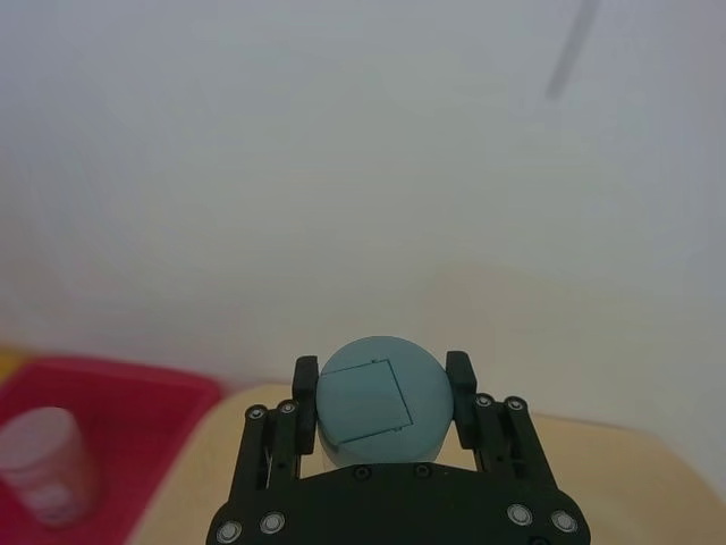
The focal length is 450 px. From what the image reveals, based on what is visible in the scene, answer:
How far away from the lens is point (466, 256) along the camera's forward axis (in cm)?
27.9

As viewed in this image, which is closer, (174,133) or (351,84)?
(351,84)

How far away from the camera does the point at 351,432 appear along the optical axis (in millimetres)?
139

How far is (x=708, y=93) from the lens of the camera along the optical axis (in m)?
0.21

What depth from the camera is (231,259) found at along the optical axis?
318 millimetres

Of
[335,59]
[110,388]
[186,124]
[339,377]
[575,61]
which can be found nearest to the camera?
[339,377]

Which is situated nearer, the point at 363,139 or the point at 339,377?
the point at 339,377

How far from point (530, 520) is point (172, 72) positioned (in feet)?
0.91

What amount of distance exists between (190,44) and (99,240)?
167mm

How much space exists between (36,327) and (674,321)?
19.72 inches

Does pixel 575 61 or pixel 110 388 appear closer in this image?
pixel 575 61

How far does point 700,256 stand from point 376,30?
217 mm

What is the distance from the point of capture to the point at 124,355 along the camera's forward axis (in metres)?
0.39

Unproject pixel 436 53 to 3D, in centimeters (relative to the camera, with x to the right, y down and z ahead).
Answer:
(3.6, -11.0, 22.4)

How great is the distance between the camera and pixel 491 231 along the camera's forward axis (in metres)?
0.27

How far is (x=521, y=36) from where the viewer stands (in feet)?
0.69

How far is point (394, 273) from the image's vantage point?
11.69 inches

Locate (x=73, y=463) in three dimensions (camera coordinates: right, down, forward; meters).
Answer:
(-0.208, 0.136, 0.314)

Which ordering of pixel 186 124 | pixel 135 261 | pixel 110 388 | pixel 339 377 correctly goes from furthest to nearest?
pixel 110 388, pixel 135 261, pixel 186 124, pixel 339 377

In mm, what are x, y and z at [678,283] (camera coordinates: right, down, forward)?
(184, 6, 259)

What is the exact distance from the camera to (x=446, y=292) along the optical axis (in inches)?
11.67

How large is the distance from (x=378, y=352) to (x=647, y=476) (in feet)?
0.95

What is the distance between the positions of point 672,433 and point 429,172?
0.26 m
